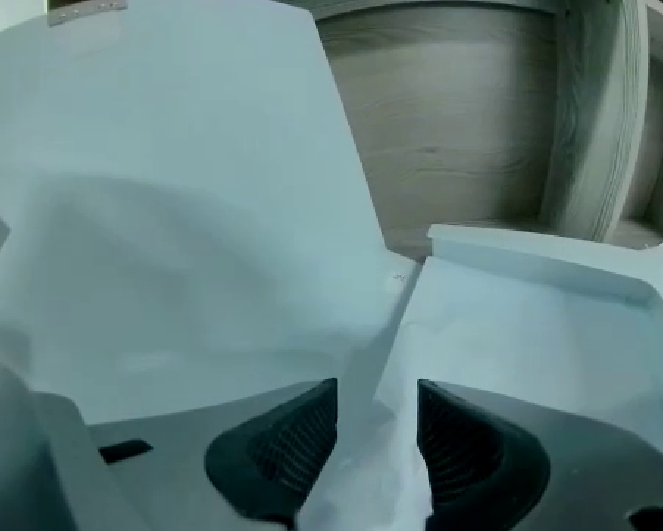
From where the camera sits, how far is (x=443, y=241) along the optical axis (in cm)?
18.3

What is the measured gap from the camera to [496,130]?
0.20 m

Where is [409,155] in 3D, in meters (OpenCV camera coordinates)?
(0.094, -0.142, 0.254)

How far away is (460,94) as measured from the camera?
191 millimetres

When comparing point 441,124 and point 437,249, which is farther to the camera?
point 441,124

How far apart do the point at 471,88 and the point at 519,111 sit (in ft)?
0.22

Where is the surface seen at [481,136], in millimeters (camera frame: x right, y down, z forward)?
(176, -164, 210)

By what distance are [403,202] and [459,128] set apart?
12.1cm

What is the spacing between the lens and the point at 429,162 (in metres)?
0.25

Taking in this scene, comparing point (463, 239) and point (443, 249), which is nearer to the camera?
point (463, 239)

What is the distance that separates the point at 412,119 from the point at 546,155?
0.19m

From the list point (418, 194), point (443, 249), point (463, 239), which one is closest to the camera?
point (463, 239)

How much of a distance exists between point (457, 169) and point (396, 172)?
0.08 m

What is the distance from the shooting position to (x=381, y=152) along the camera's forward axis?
26.2 cm

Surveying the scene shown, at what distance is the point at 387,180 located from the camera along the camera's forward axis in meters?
0.28

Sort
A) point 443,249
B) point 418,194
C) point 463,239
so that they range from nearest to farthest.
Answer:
1. point 463,239
2. point 443,249
3. point 418,194

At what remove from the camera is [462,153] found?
231 mm

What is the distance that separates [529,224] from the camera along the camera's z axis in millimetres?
235

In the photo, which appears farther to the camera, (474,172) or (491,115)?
(474,172)

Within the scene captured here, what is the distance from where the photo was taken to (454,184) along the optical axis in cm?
25.8

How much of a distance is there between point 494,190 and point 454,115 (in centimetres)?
11.5

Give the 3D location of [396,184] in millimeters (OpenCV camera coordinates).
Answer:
(85, -111, 282)
